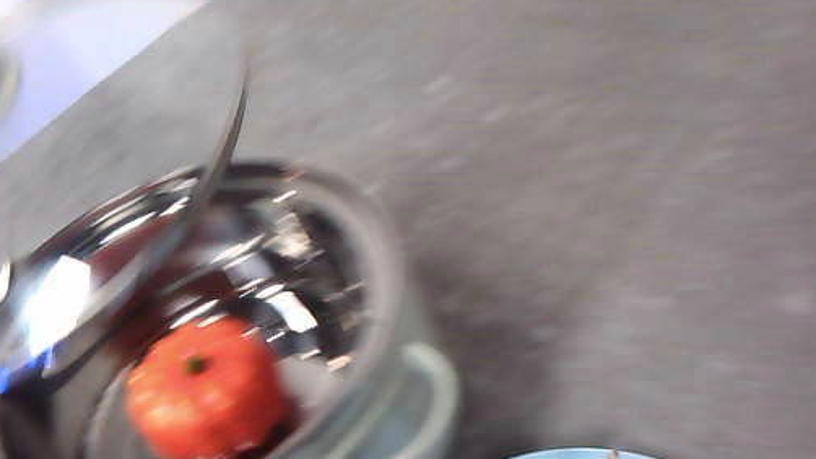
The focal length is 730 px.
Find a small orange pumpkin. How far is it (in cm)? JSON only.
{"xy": [208, 388], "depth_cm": 36.3}
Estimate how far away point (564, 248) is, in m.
0.498
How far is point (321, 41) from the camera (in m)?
0.775
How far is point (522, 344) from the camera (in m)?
0.457
